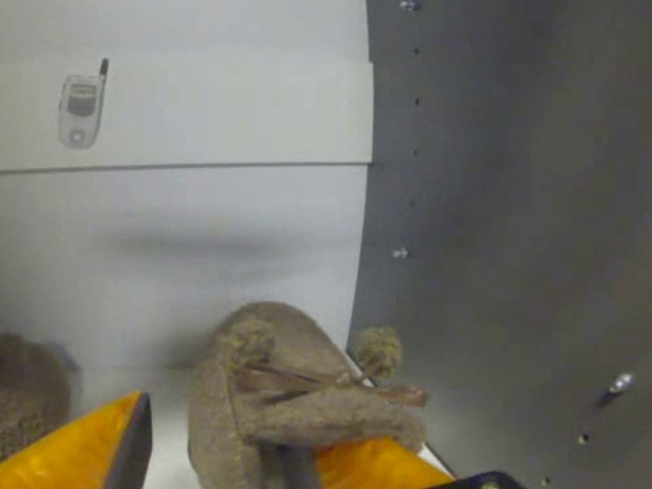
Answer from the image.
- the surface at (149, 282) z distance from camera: 25.1 centimetres
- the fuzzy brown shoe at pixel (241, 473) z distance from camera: 10.2 centimetres
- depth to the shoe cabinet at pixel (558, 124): 13.5 centimetres
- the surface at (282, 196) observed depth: 26.1 centimetres
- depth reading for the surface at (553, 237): 14.5 centimetres
